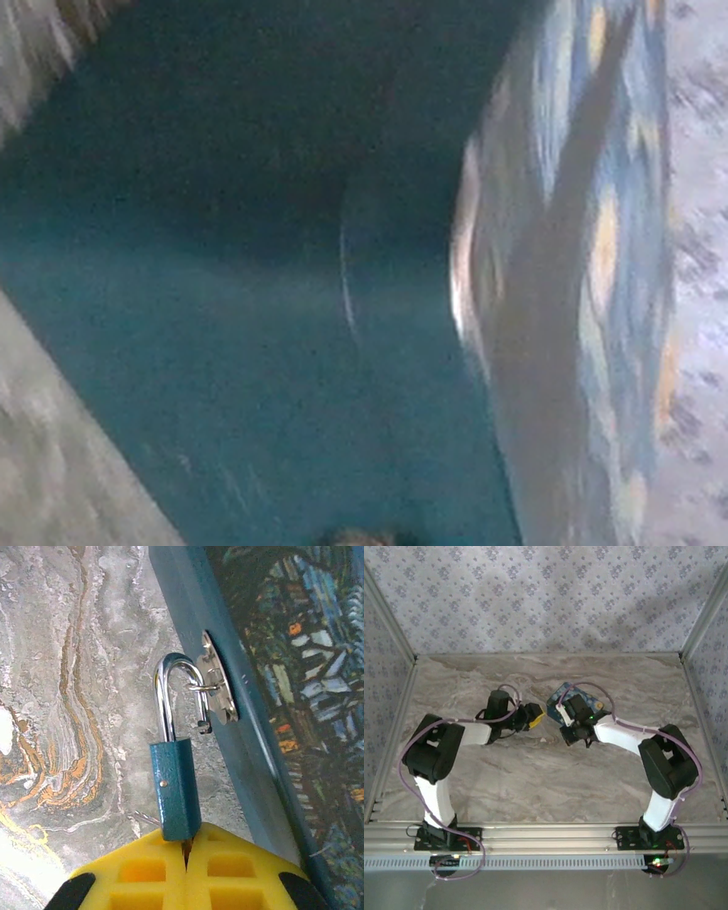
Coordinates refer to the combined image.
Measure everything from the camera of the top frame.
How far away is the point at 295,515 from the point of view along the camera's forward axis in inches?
6.20

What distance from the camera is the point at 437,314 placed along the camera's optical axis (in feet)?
0.34

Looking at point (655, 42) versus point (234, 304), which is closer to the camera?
point (234, 304)

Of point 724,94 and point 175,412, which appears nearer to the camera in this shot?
point 175,412

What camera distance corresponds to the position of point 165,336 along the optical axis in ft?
0.42

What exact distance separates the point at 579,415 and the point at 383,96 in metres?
0.07

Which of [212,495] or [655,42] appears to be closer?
[212,495]

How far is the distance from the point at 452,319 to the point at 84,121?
66 millimetres

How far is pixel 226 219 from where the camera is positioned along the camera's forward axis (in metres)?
0.11

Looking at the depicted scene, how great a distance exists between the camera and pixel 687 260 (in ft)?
2.31

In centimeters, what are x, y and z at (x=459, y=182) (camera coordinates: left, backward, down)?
(-1.0, -10.6, -1.0)

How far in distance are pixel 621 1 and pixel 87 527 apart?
0.13 metres

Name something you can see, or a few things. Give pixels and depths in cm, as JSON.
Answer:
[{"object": "box", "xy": [248, 214], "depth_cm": 11.3}]

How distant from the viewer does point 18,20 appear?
14.3 centimetres

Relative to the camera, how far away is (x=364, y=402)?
122mm

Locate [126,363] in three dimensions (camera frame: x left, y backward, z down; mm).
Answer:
(35, -141, 13)

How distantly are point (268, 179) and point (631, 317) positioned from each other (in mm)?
116

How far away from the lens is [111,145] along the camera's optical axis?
0.13 meters
